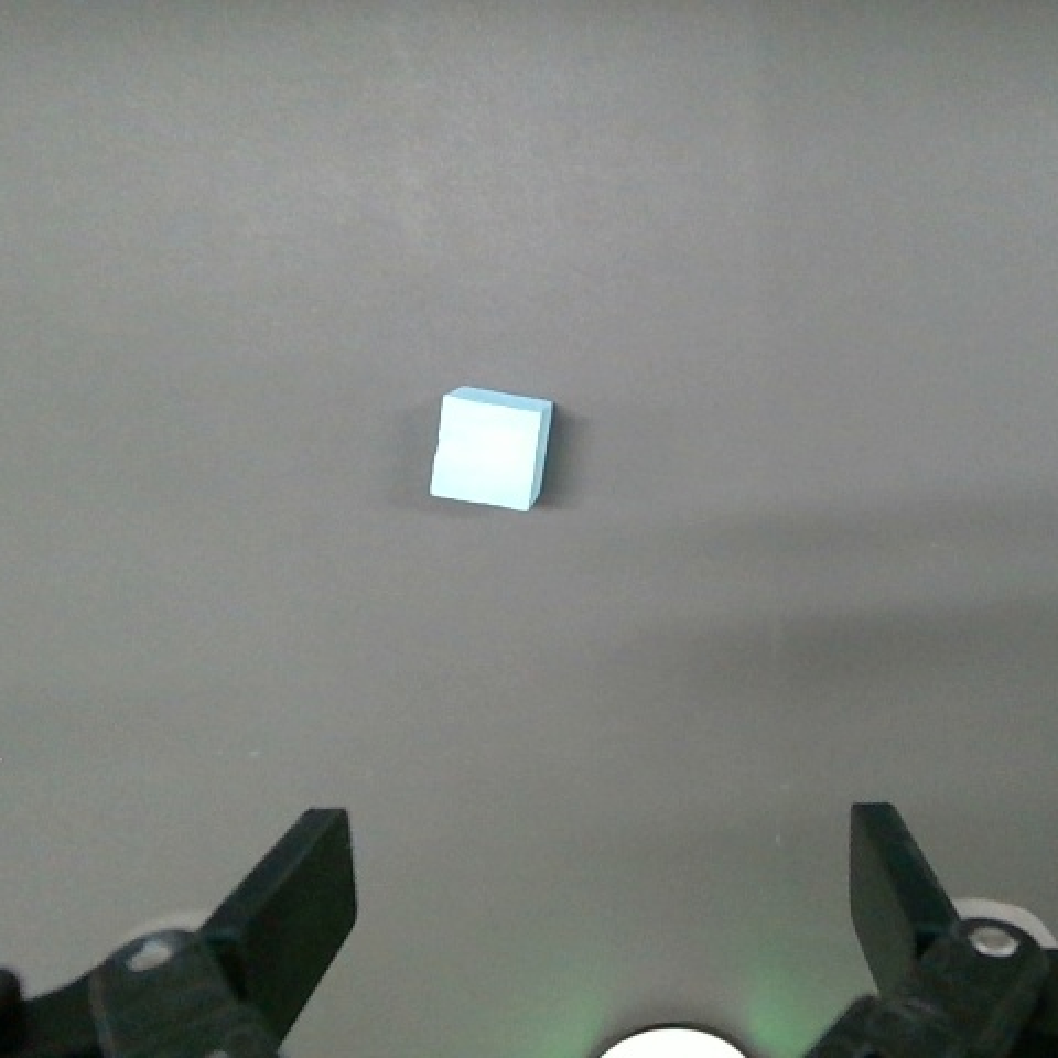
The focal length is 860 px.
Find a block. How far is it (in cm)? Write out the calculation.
Position in the image: (492, 435)
Opposite edges: (440, 439), (545, 456)
Apparent size = √((545 - 440)² + (456 - 439)²) = 106 px
Physical size ≈ 6.1 cm
Depth = focal length · physical size / apparent size = 860 · 6.1 / 106 = 49.5 cm
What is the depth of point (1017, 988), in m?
0.097
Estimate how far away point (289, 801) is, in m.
0.623
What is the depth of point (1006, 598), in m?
0.590
